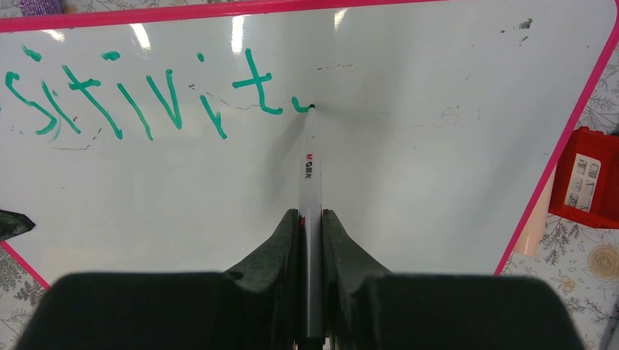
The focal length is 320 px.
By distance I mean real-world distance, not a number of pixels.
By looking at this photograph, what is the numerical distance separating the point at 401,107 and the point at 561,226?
31.0 centimetres

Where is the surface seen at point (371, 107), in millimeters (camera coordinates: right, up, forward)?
(35, 42, 186)

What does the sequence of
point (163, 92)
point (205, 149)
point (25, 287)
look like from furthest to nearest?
point (25, 287) → point (205, 149) → point (163, 92)

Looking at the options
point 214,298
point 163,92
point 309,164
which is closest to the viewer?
point 214,298

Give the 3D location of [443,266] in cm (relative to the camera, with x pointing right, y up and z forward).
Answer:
(11.7, -7.9, 28.2)

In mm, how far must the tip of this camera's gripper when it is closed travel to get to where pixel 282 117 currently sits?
68

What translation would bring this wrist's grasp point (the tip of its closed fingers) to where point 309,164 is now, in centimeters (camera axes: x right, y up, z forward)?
(-0.1, 2.5, 0.3)

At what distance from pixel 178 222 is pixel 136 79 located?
10.8cm

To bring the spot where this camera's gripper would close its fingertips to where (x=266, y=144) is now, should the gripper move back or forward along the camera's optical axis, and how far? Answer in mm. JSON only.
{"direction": "forward", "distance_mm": 47}

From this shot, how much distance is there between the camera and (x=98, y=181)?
0.210 metres

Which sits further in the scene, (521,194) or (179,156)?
(521,194)

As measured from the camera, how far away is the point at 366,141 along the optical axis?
200mm

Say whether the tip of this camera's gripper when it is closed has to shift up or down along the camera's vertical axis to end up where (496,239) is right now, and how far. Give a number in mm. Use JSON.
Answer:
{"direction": "down", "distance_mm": 33}

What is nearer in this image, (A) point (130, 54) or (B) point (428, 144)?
(A) point (130, 54)

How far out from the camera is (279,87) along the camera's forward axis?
0.175 meters

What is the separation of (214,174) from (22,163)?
12.1cm

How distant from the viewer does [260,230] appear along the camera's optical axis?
0.792ft

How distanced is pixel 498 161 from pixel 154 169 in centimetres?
23.3

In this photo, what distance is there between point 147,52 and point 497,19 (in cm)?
18.2

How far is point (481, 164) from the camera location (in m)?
0.218

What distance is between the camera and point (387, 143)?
0.202 m

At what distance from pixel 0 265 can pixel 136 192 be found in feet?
0.992

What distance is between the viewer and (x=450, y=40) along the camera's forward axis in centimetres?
16.8

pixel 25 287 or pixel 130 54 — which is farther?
pixel 25 287

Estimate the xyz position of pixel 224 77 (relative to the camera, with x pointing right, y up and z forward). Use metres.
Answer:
(-0.047, 0.055, 0.170)

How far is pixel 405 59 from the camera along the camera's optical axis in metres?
0.171

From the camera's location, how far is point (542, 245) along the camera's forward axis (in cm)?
36.1
